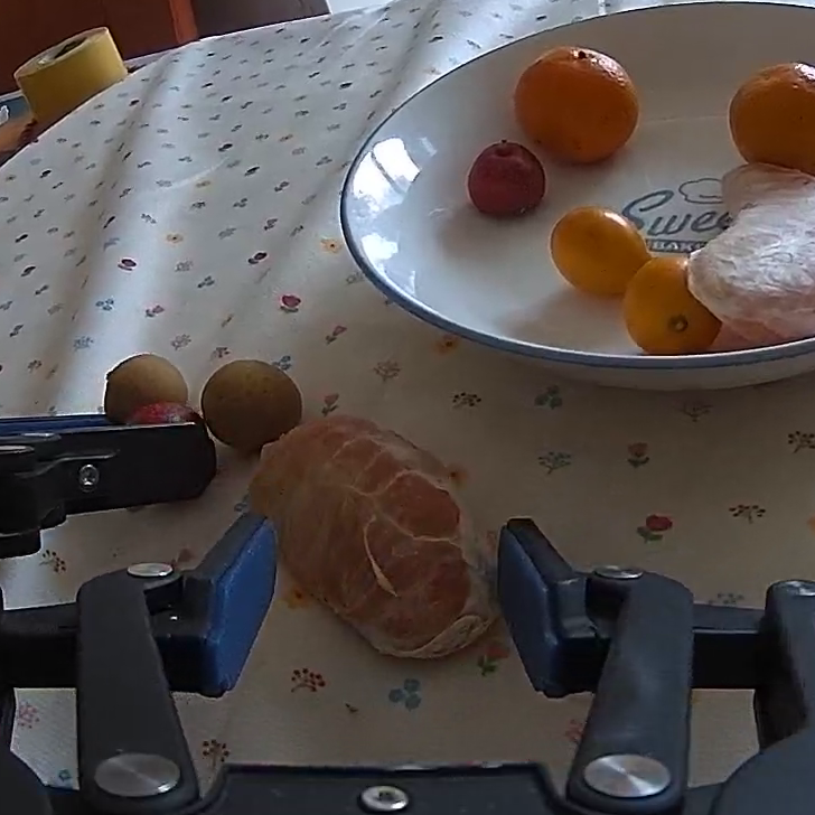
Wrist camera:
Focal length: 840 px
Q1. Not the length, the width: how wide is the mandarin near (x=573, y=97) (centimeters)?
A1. 4.3

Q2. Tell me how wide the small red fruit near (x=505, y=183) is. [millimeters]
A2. 26

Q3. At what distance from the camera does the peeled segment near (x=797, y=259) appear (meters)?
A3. 0.174

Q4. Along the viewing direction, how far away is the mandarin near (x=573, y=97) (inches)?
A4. 10.8

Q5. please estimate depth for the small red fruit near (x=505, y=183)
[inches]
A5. 10.6

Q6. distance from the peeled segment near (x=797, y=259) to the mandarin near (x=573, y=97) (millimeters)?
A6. 121

